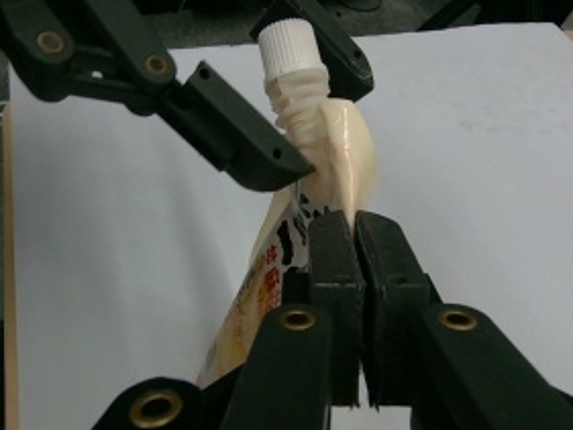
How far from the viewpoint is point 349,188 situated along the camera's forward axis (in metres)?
0.100

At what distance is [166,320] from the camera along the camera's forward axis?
233 millimetres

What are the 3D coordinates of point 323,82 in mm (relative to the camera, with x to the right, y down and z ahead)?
(9, -32, 108)

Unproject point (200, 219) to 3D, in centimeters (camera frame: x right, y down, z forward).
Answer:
(-5.1, 0.3, 27.1)

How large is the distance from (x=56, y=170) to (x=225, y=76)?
14.0cm

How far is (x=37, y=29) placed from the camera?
10.2cm

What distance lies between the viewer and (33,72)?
0.103 meters

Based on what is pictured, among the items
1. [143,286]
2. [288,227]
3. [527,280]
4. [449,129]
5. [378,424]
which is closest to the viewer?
[288,227]

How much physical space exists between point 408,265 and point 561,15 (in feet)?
4.963

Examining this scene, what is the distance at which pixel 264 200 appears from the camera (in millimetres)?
284

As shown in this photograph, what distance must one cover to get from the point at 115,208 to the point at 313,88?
197 millimetres

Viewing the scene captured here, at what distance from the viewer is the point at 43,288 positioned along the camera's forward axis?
0.238 metres

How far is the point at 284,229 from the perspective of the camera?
0.436 ft

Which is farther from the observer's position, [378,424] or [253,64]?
[253,64]

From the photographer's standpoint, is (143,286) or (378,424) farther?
(143,286)

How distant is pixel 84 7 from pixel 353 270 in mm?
89

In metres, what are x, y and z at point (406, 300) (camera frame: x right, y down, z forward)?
(0.021, 0.015, 0.075)

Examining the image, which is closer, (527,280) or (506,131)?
(527,280)

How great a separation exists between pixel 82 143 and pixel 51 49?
0.683 feet

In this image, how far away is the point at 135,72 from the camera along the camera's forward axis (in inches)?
4.28

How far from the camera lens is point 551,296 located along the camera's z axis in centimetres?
26.4

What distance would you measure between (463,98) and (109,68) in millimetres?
322

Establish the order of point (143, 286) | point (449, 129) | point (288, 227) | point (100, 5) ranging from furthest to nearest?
point (449, 129)
point (143, 286)
point (288, 227)
point (100, 5)
